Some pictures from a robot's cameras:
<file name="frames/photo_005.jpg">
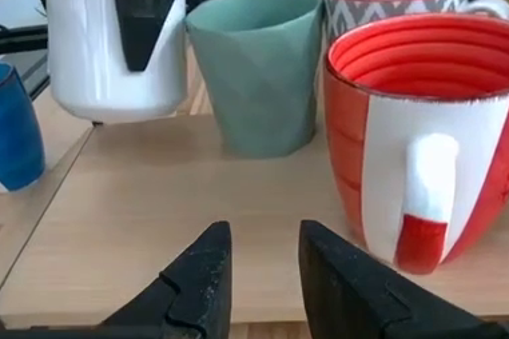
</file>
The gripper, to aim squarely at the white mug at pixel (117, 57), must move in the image up.
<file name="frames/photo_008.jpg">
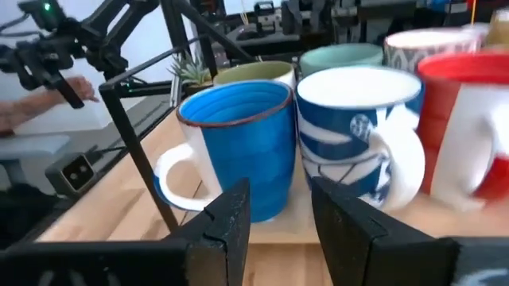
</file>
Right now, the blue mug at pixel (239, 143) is 2.4 in from the gripper tips.
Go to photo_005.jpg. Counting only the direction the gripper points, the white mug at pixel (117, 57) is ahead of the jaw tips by 7.8 in.
